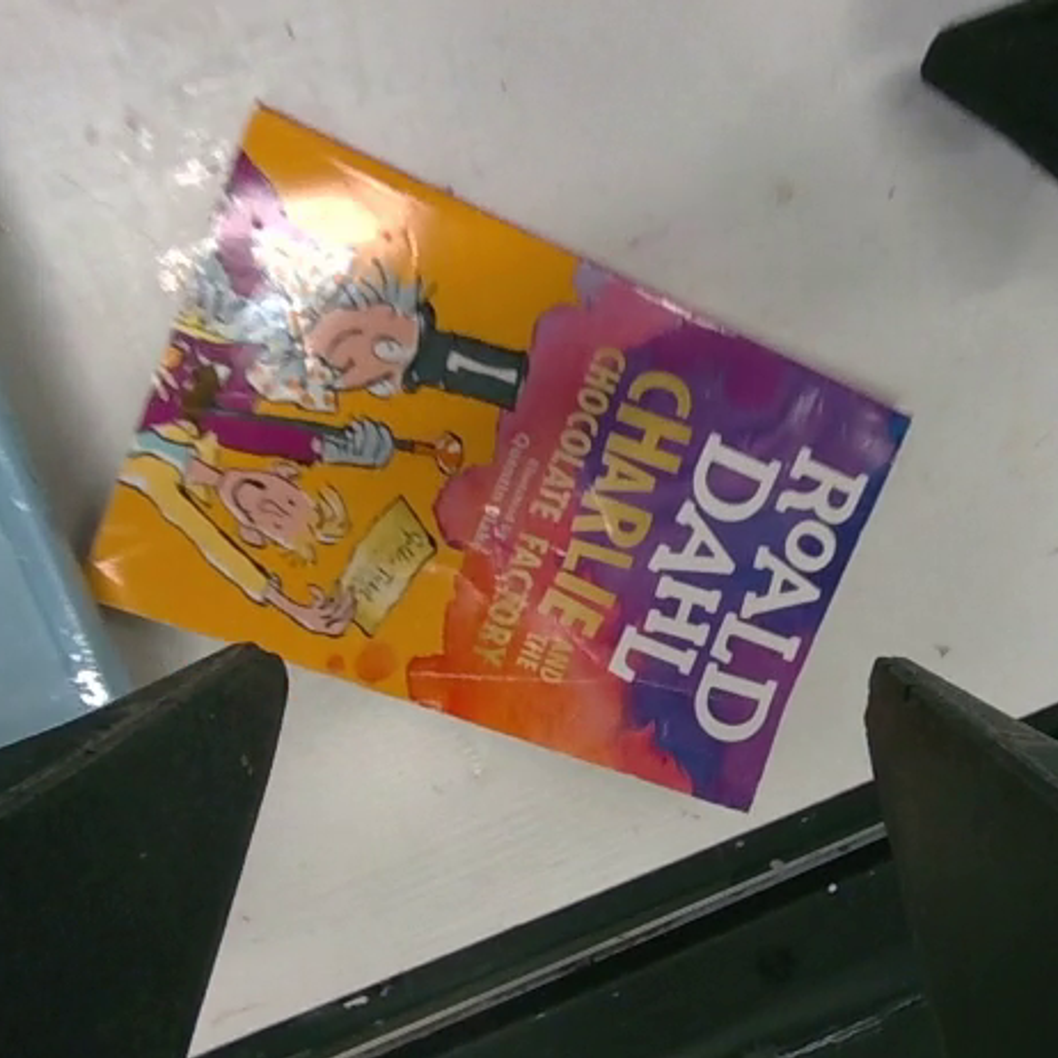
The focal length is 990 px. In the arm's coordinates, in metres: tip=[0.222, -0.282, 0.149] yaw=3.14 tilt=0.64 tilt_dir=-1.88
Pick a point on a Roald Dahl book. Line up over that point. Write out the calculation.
Roald Dahl book: at (491, 486)
Where the gripper would land: (486, 499)
Offset right in the image ~ 0.001 m
Offset up in the image ~ 0.003 m
Image right, in the arm's axes = (cos(yaw), sin(yaw)) = (cos(3.14), sin(3.14)) = (-1.000, 0.002)
Image up, in the arm's axes = (-sin(yaw), cos(yaw)) = (-0.002, -1.000)
Move = offset right * image right + offset up * image up = 0.001 * (-1.000, 0.002) + 0.003 * (-0.002, -1.000) = (-0.001, -0.003) m
Target = tip + move = (0.222, -0.282) + (-0.001, -0.003) = (0.221, -0.285) m
Length of the move = sqrt((-0.001)**2 + (-0.003)**2) = 0.003 m
Already lined up (within 0.02 m)? 0.003 < 0.02, so yes
